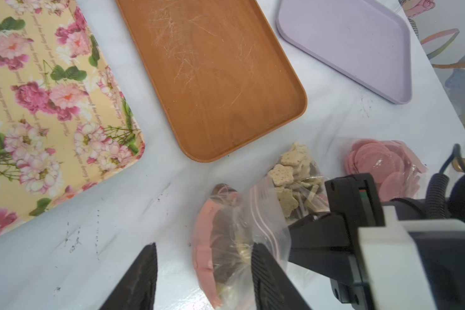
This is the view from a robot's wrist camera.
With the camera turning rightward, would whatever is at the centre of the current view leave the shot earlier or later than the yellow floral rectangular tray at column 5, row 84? later
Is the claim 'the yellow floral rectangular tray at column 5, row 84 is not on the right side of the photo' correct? yes
